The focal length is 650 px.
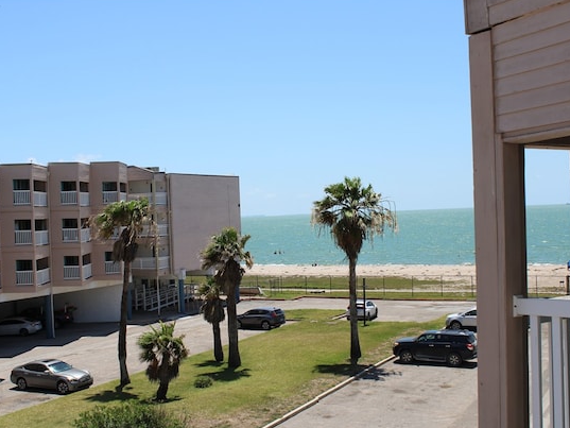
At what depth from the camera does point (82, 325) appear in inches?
1791

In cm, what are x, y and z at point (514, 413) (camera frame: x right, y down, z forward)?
(190, 165, 547)

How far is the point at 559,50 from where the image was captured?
200 inches

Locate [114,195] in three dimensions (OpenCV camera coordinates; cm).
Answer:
(-1164, -123, 4427)

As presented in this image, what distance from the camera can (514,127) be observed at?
539 cm

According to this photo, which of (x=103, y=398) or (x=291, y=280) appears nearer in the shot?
(x=103, y=398)

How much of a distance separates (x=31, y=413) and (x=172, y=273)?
2594 cm

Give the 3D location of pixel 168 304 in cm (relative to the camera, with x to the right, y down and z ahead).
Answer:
(-920, 711, 5132)

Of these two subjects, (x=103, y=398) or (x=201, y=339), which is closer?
(x=103, y=398)

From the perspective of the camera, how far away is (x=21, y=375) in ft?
91.2

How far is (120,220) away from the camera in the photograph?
2635 centimetres

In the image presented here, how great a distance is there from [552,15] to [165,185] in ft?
147

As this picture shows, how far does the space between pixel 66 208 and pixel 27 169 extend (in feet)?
12.3

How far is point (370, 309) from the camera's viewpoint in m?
41.5

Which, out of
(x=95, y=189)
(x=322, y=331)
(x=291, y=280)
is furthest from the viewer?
(x=291, y=280)

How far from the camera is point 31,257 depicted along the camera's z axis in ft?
127

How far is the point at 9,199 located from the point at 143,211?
16.0m

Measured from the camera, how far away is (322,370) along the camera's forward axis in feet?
91.3

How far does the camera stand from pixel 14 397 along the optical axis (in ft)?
86.4

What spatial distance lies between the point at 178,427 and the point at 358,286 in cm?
5328

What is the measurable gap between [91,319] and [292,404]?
27.6 m

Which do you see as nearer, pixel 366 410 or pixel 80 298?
pixel 366 410

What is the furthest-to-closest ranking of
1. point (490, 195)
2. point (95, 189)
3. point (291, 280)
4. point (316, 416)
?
1. point (291, 280)
2. point (95, 189)
3. point (316, 416)
4. point (490, 195)
